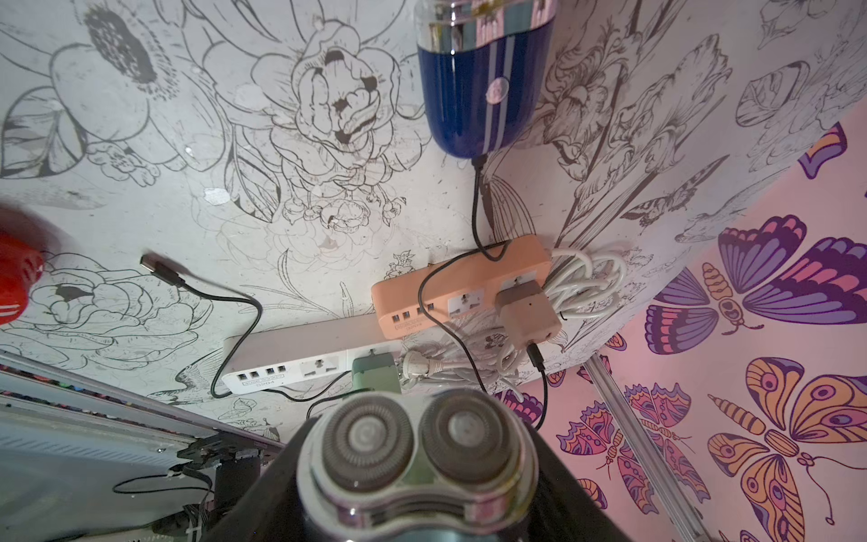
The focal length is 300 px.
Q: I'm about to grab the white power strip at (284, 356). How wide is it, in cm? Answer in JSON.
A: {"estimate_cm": 5.3}
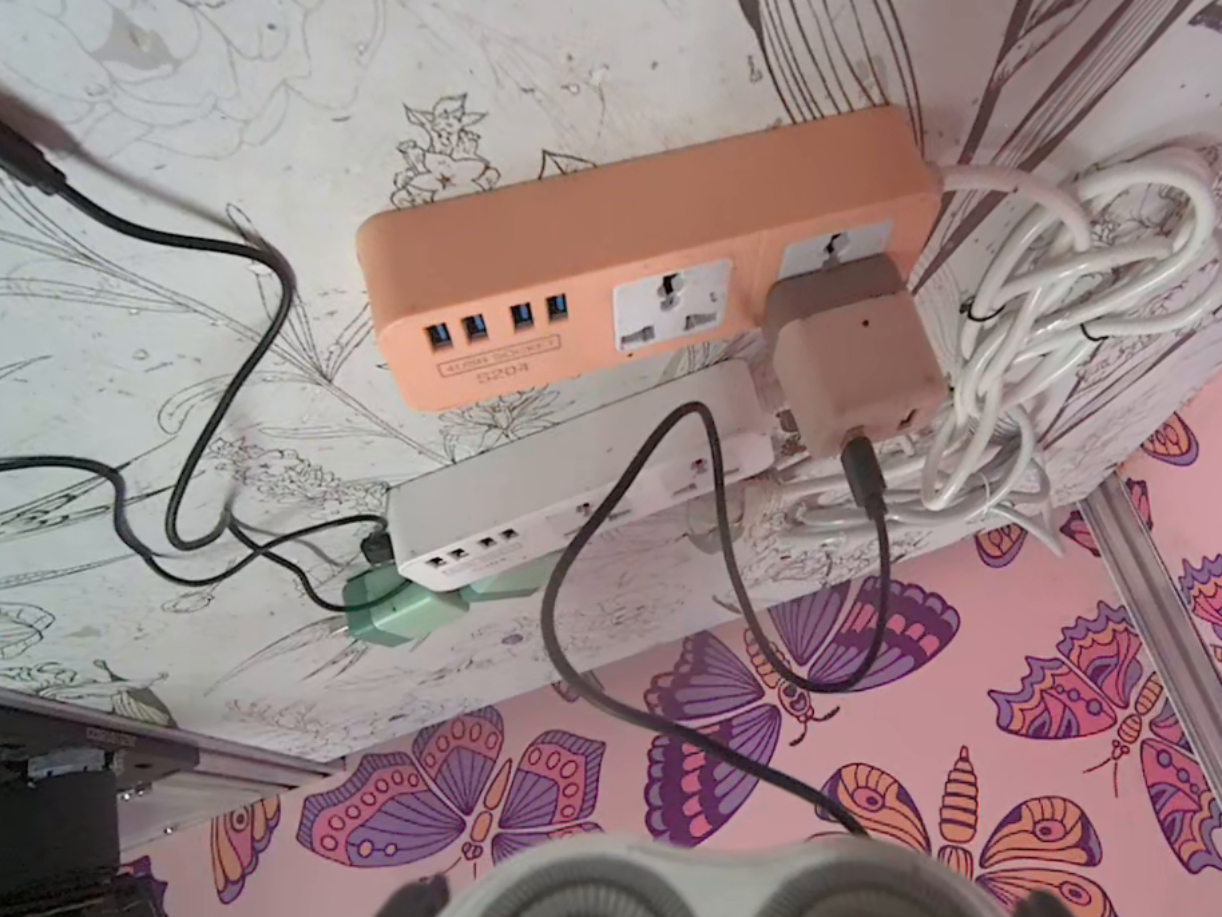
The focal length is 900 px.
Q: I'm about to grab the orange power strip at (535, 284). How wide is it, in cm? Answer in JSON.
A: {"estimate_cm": 5.3}
